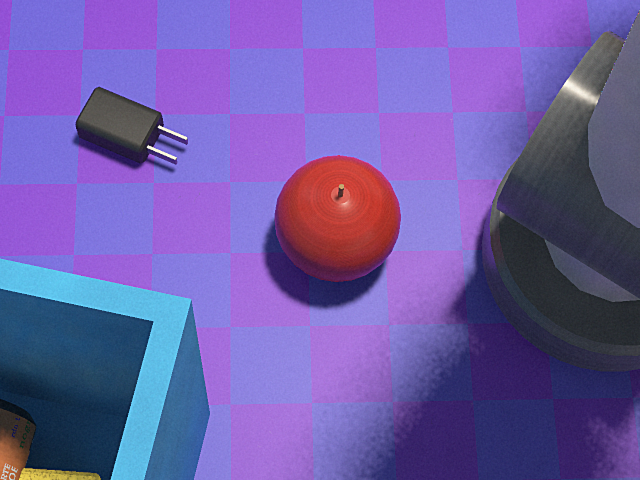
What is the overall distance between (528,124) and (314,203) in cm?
14.9

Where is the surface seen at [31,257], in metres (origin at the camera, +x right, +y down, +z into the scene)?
(-0.147, 0.009, 0.688)

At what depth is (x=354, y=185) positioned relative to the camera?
646 mm

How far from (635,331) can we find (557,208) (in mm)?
99

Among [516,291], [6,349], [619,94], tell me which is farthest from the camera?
[516,291]

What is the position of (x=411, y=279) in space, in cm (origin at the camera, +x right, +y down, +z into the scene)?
(4.7, 2.0, 69.0)

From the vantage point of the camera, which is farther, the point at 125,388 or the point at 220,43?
the point at 220,43

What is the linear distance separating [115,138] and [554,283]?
235 mm

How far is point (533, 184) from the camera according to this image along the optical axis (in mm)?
582

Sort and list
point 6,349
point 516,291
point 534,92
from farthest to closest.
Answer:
point 534,92 > point 516,291 > point 6,349

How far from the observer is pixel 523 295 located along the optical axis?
652 mm

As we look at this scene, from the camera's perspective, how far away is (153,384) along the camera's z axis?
0.490 metres

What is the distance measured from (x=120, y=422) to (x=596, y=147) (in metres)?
0.266

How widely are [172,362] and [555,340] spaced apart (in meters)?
0.232

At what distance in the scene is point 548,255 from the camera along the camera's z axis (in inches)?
25.99

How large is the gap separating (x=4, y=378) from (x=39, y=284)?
14.5 centimetres

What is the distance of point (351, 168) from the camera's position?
653 mm

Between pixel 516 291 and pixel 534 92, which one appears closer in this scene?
pixel 516 291

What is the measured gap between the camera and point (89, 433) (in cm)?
65.2

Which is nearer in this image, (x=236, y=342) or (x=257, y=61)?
(x=236, y=342)

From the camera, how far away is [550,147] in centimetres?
57.2

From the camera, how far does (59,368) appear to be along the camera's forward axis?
594mm

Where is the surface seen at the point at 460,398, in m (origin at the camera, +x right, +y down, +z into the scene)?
(0.070, 0.079, 0.668)
